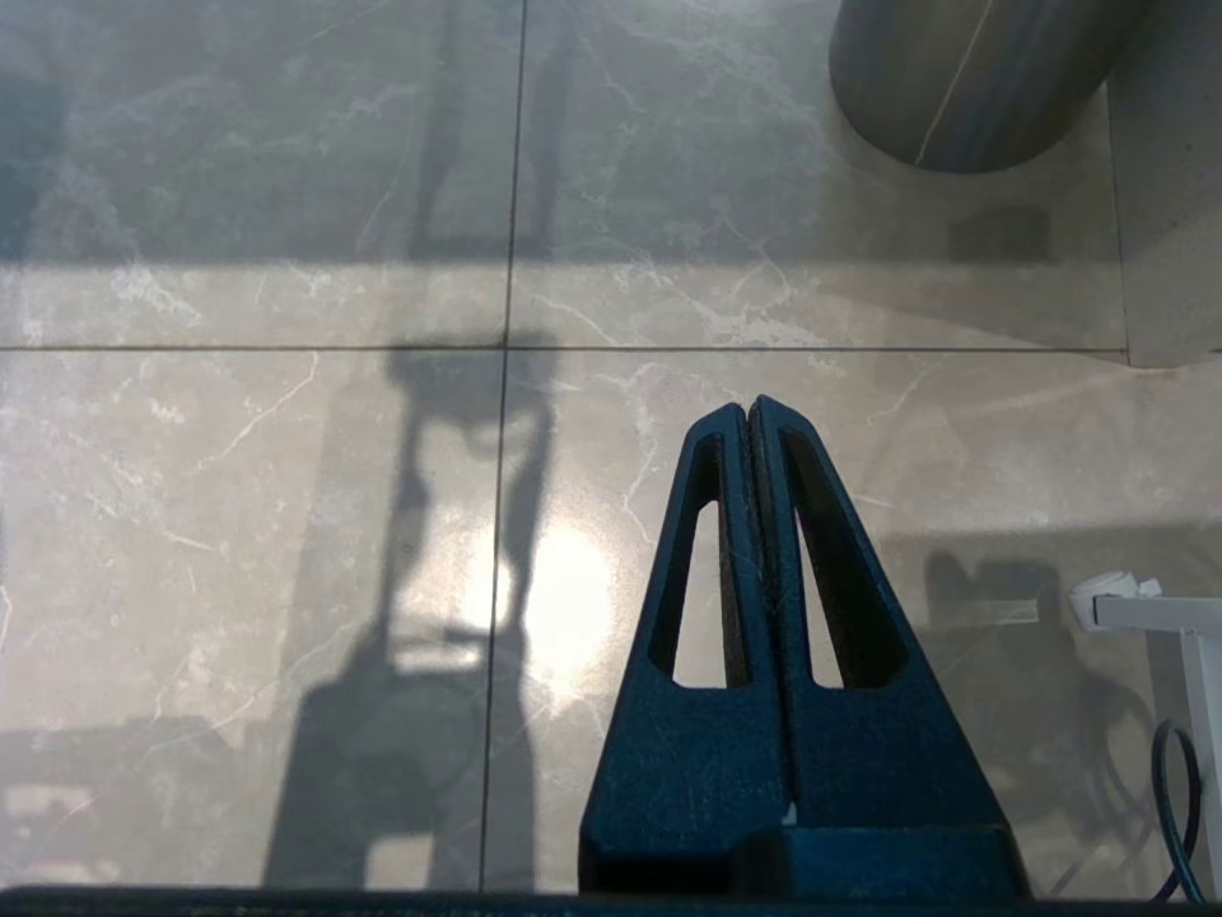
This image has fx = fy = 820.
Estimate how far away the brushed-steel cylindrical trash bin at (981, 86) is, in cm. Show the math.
Physical size ≈ 19.5 cm
Opposite edges: (834, 86), (1096, 86)
Apparent size = 1096 − 834 = 262 px
Distance = focal length × physical size / apparent size = 820 × 19.5 / 262 = 61.0 cm
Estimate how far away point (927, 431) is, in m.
0.635
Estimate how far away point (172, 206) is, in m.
0.692
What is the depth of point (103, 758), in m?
0.628
